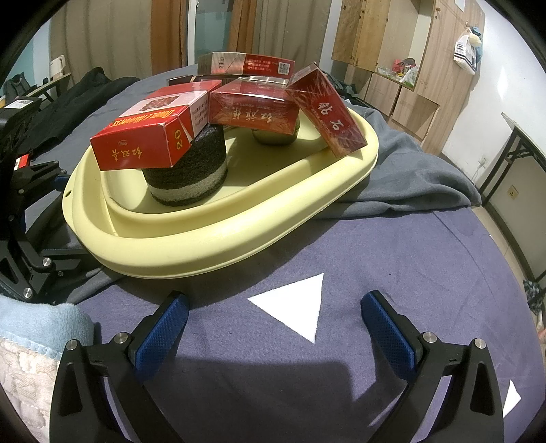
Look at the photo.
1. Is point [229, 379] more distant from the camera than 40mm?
Yes
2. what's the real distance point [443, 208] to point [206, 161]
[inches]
9.9in
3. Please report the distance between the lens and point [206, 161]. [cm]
13.7cm
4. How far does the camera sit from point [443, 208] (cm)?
19.4cm
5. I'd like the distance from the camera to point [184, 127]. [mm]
103mm
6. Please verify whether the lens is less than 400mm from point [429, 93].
No
